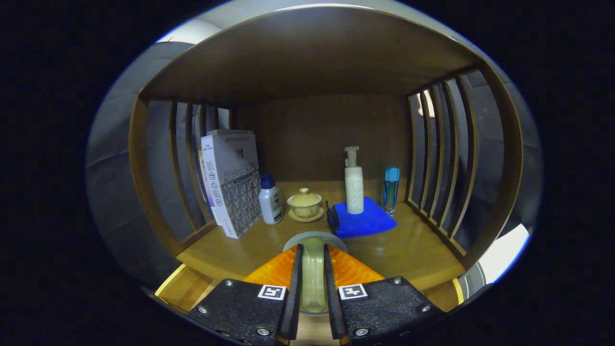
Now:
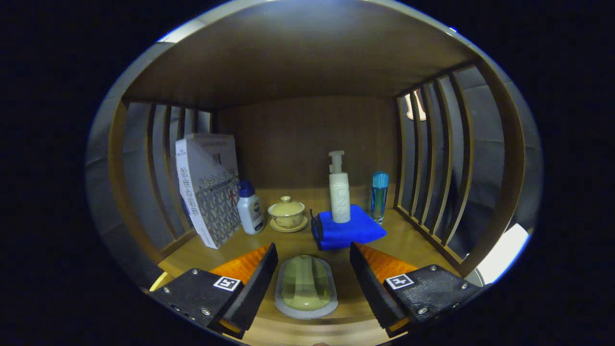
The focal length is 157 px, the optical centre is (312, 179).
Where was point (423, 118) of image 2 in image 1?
[432, 116]
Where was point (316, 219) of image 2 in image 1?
[332, 210]
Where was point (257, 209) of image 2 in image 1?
[277, 200]
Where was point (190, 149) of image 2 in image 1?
[216, 144]
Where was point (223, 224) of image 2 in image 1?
[244, 215]
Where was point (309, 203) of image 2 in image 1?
[325, 195]
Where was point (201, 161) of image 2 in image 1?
[226, 155]
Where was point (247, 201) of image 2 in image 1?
[268, 192]
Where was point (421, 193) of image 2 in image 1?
[430, 188]
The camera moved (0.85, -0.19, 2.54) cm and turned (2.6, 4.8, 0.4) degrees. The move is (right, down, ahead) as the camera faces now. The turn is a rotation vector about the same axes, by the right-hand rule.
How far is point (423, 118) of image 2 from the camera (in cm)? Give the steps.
Match in image 1: (432, 116)
Lens distortion: too large to triangulate
Depth by eye ≈ 24.3 cm
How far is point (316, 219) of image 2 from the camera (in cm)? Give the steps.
Match in image 1: (332, 210)
Lens distortion: too large to triangulate
Depth by eye ≈ 35.6 cm
